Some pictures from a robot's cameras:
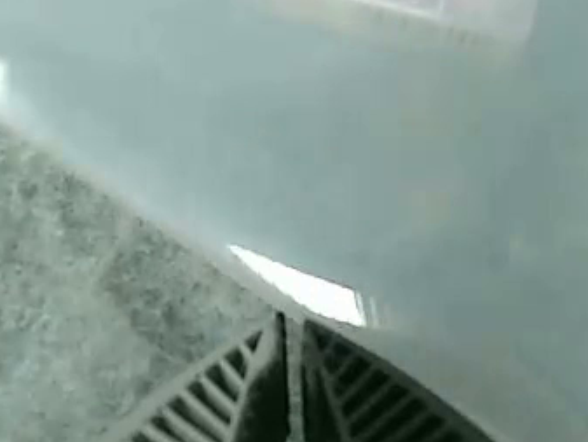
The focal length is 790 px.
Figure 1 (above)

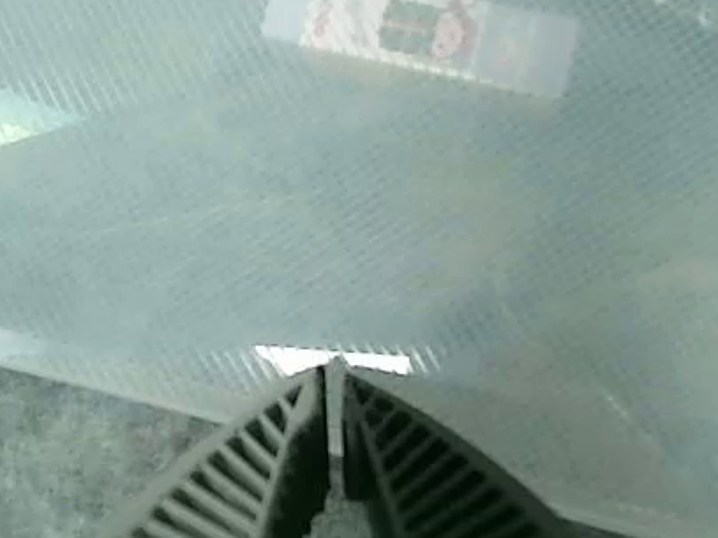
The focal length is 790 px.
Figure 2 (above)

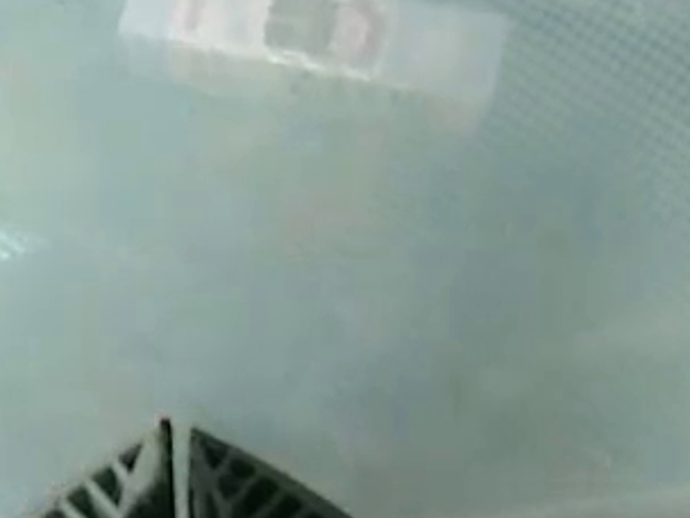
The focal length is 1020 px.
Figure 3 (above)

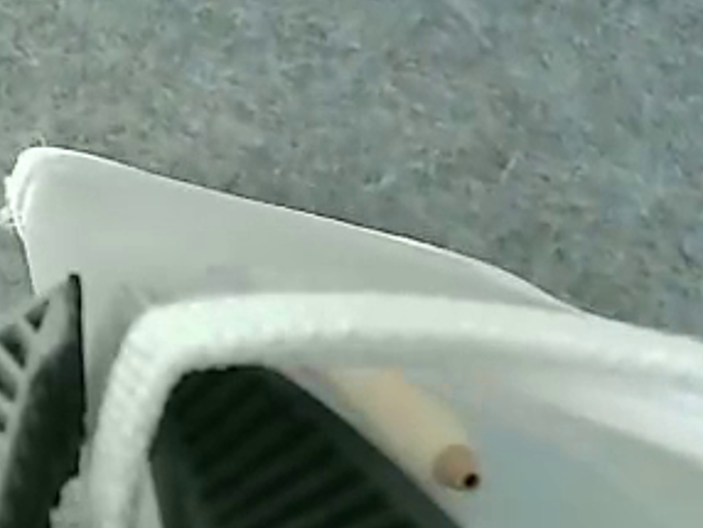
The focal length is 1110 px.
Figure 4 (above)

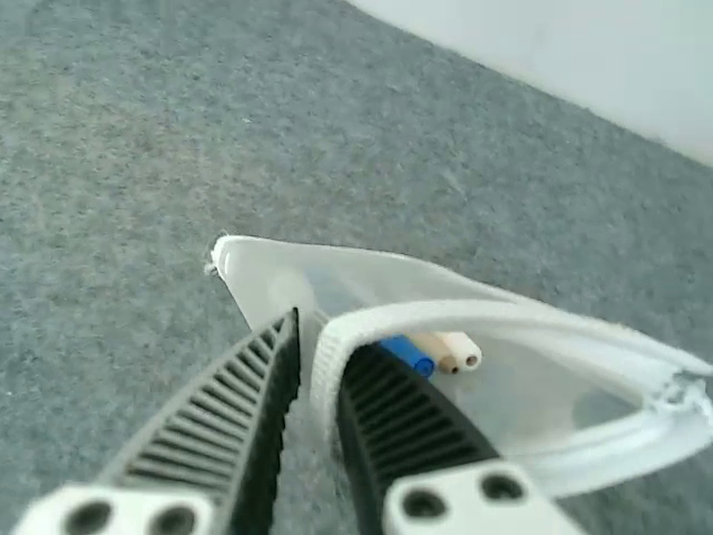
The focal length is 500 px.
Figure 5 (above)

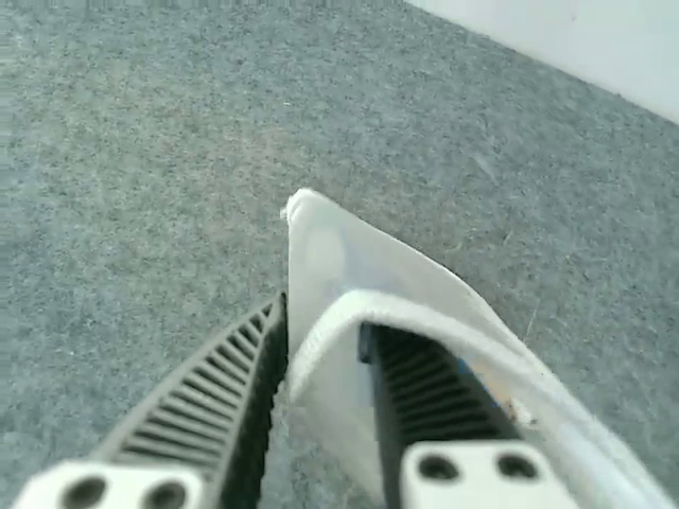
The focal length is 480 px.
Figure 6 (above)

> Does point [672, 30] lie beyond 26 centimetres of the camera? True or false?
True.
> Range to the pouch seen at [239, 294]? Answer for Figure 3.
Approximately 15.3 centimetres.
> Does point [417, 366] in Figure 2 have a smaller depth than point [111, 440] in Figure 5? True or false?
True.
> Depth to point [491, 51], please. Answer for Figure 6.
Approximately 44.9 centimetres.
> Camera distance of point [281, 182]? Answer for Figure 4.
Approximately 35.0 centimetres.
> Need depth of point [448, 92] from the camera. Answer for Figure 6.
Approximately 41.8 centimetres.
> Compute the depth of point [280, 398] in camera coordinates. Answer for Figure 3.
Approximately 14.9 centimetres.
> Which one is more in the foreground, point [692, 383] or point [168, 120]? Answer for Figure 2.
Point [692, 383].
